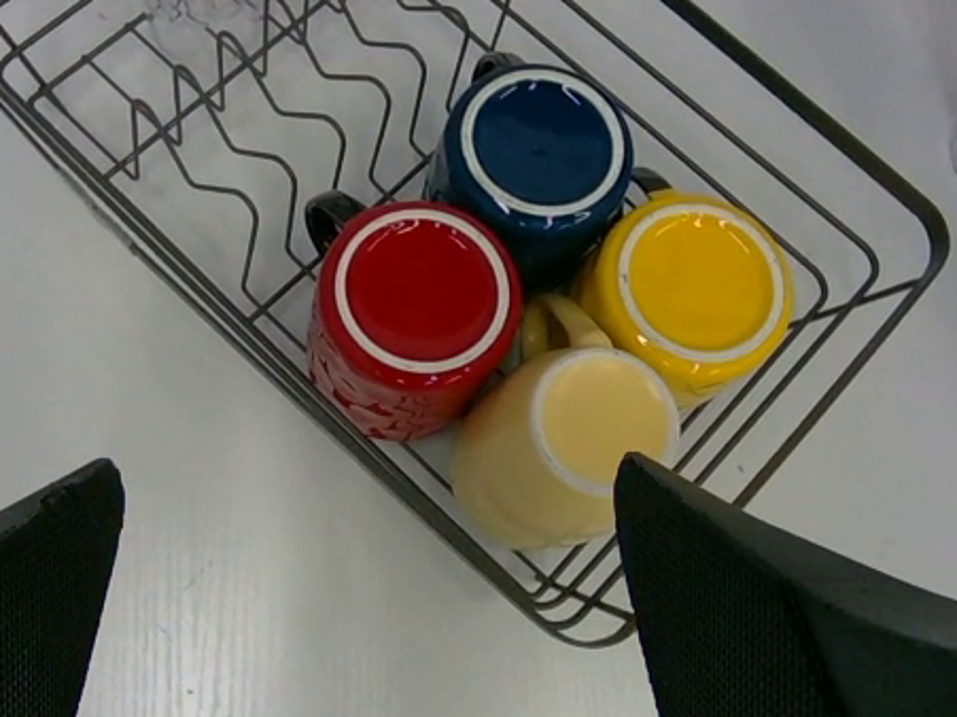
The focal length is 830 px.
> Compare the depth of the pale yellow mug at (540, 450) and the dish rack at (200, 160). Which is farther? Reply in plain English.
When the pale yellow mug at (540, 450) and the dish rack at (200, 160) are compared by camera distance, the farther is the dish rack.
> Test: the red mug at (416, 308) width greater than 3.4 centimetres?
yes
> Does the dark blue mug at (535, 145) measure wider than 10 centimetres across?
no
> If you stretched a string from the dish rack at (200, 160) straight to the dark blue mug at (535, 145), how long would it be? Reply in plain English.
The real-world distance between the dish rack at (200, 160) and the dark blue mug at (535, 145) is approximately 19 centimetres.
> Camera-to-dark blue mug at (535, 145) range? Reply in plain English.
Looking through the camera, the dark blue mug at (535, 145) is about 35 centimetres away.
> how far away is the red mug at (416, 308) from the camera in this shot
Reply in plain English.
The estimated depth of the red mug at (416, 308) from the camera is 33 centimetres.
